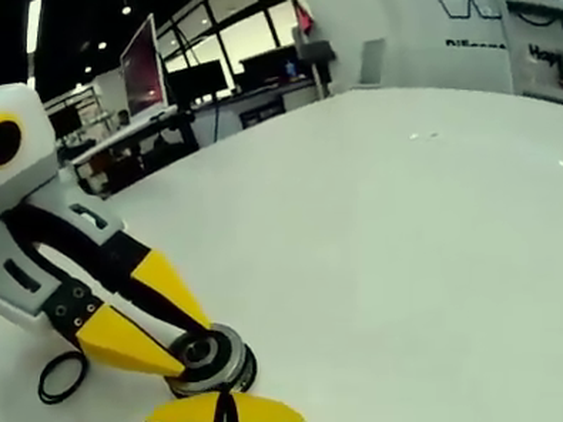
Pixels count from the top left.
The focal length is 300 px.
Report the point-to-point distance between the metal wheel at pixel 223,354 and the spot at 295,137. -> roughly 47.5 centimetres
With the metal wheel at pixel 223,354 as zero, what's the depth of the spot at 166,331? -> roughly 4.6 centimetres
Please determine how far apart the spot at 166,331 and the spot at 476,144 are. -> roughly 41.9 centimetres
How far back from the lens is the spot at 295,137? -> roughly 54.9 centimetres
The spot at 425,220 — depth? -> roughly 21.8 centimetres
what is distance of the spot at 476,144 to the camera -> roughly 34.4 centimetres
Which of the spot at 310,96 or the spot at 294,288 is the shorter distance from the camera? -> the spot at 294,288
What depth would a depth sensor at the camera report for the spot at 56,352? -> roughly 16.0 centimetres
